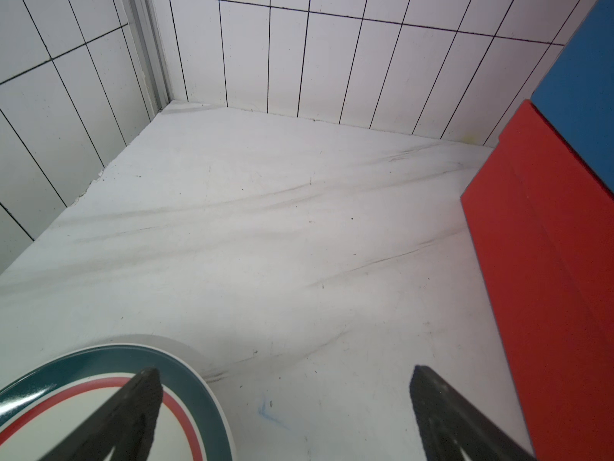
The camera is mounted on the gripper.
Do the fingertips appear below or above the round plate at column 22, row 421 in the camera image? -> above
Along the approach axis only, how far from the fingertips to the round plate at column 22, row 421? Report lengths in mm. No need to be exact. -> 27
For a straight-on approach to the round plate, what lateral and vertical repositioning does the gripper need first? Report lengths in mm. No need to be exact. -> left by 152 and down by 76
